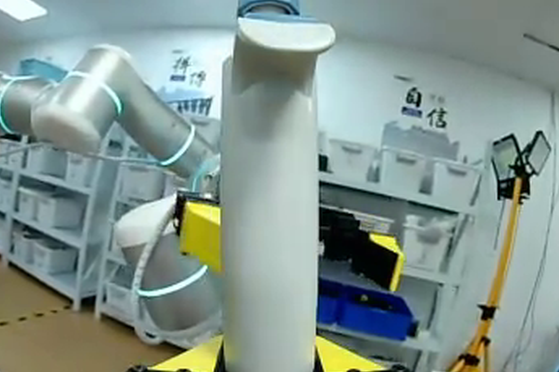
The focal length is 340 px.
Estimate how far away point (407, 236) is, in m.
1.809
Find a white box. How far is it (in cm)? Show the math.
Position in the image: (352, 160)
Endpoints: (329, 157), (371, 165)
Apparent span = √((371 − 329)² + (165 − 157)²) = 43 px
Actual span ≈ 25.5 cm
Depth = focal length × actual span / apparent span = 340 × 25.5 / 43 = 201.6 cm
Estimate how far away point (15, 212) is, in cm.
259.2
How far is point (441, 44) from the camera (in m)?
2.169
